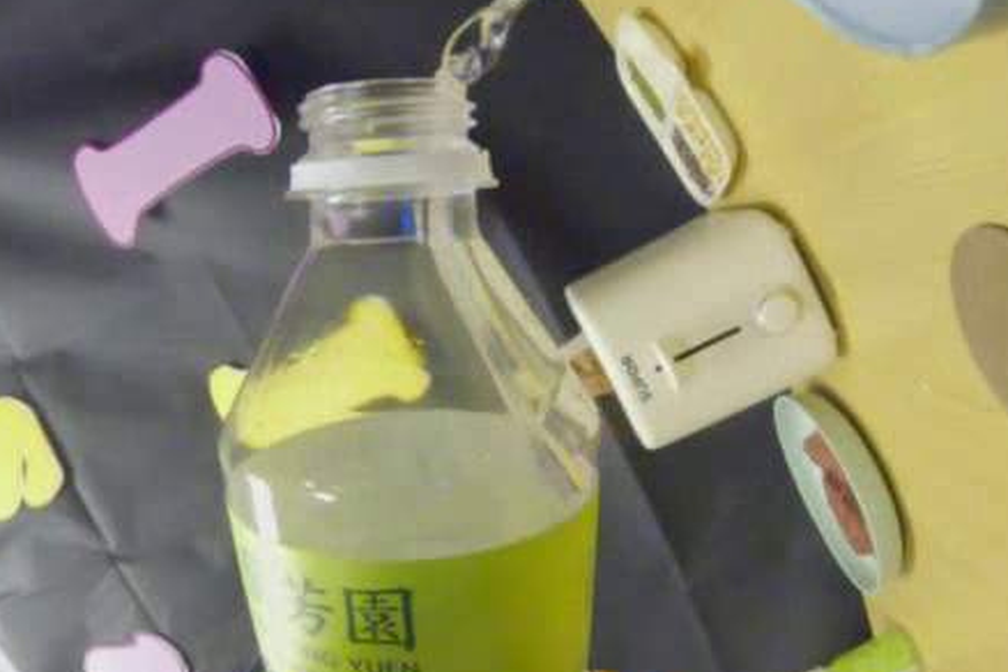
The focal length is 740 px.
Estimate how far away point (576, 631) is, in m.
0.112
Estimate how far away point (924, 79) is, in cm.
26.1
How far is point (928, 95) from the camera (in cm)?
26.7
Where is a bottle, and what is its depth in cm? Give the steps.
Position in the image: (410, 433)
Endpoints: (228, 507), (597, 507)
Span in the image = 597 - 228 = 369 px
True span ≈ 5.3 cm
Distance from the camera = focal length × true span / span in the image = 740 × 5.3 / 369 = 10.6 cm
